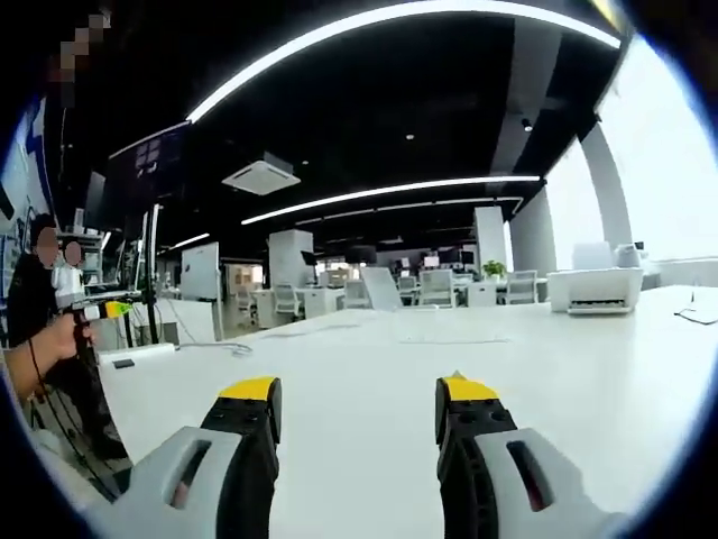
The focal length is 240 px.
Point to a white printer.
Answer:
(595, 290)

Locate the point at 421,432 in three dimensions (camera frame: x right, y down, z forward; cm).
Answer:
(6.5, 16.3, 19.5)

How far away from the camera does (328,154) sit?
308.2 cm

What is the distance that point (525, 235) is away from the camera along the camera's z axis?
445.0cm

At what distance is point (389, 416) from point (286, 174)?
3.431 meters

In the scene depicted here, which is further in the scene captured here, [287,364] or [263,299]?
[263,299]

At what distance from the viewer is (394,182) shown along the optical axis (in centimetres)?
403.0

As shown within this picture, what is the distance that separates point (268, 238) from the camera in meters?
5.316

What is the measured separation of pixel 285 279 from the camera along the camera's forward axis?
5.225 metres

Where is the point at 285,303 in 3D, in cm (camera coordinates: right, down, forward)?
(-124.2, 52.6, 391.7)

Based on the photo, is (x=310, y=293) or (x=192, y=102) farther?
(x=310, y=293)

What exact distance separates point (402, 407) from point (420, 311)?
831 millimetres

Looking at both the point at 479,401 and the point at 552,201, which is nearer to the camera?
the point at 479,401

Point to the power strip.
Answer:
(135, 357)

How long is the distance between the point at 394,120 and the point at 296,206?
2627 mm

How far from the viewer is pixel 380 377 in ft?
1.169

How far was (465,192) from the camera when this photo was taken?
443.3 cm

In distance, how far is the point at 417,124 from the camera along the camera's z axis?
2400 mm

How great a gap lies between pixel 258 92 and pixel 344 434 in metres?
2.665
